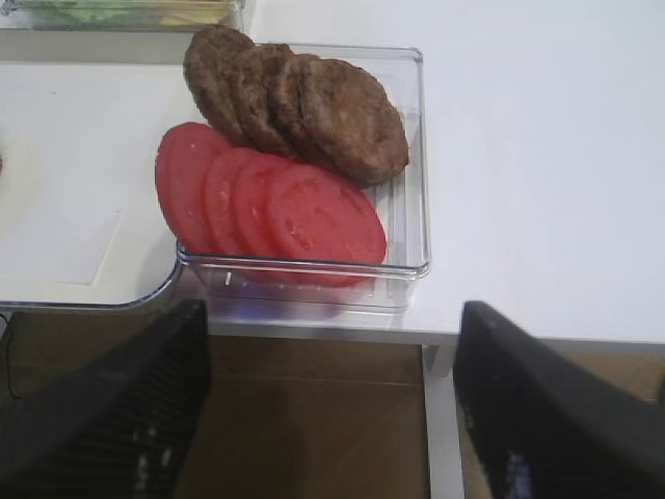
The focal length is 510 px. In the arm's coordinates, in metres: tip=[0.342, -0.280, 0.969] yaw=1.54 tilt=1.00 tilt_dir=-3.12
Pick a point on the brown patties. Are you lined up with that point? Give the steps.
Brown patties: pixel (306, 103)
Where the gripper would land if it went straight down: (352, 467)
Offset right in the picture ≈ -0.023 m
Offset up in the picture ≈ 0.190 m
Picture right, in the arm's axes = (cos(yaw), sin(yaw)) = (cos(1.54), sin(1.54)) = (0.031, 1.000)
Picture up, in the arm's axes = (-sin(yaw), cos(yaw)) = (-1.000, 0.031)
Move = offset right × picture right + offset up × picture up = -0.023 × (0.031, 1.000) + 0.190 × (-1.000, 0.031) = (-0.191, -0.017) m
Goal = tip + move = (0.342, -0.280) + (-0.191, -0.017) = (0.151, -0.297) m
Distance to move = √((-0.191)² + (-0.017)²) = 0.192 m
Lined up (within 0.02 m)? 0.192 ≥ 0.02, so no
